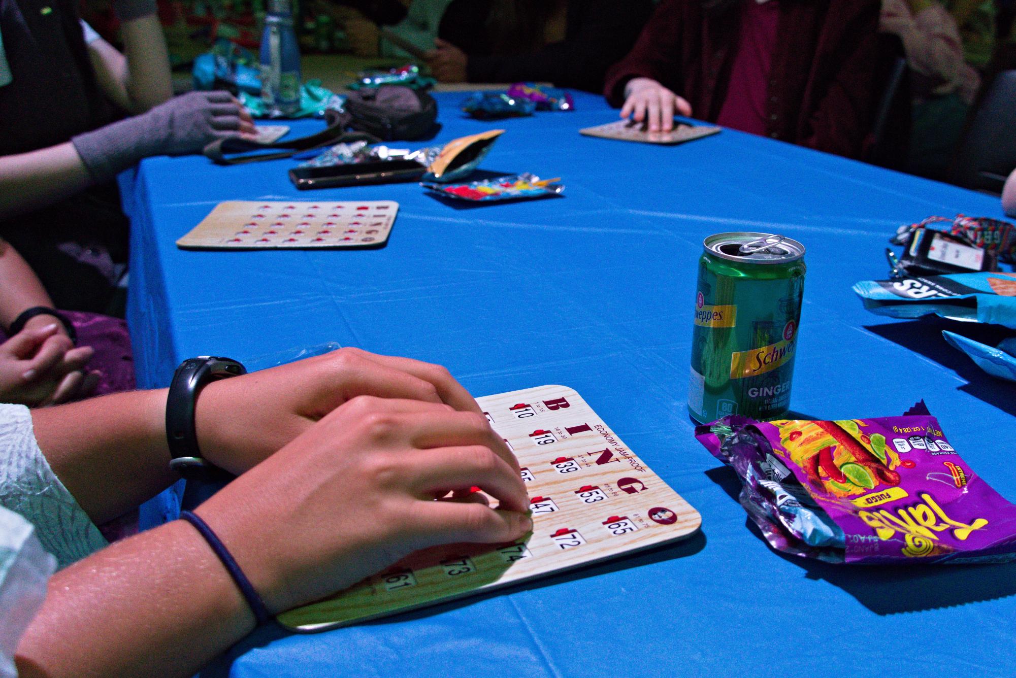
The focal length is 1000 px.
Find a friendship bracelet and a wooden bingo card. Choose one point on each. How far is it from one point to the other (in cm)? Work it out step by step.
Friendship bracelet: pixel (231, 567), depth ≈ 42.6 cm
Wooden bingo card: pixel (562, 507), depth ≈ 48.7 cm
Offset in the image plane ≈ 14.6 cm
Depth offset = 48.7 − 42.6 = 6.1 cm
Total distance = √(offset in the image plane² + depth offset²) = √(14.6² + 6.1²) = 15.8 cm
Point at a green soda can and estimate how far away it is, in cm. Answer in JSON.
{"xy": [745, 326], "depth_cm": 51.6}
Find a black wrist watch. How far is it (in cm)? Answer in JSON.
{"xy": [186, 411], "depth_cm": 51.7}
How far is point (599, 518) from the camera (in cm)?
47.9
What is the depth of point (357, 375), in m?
0.486
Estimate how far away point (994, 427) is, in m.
0.568
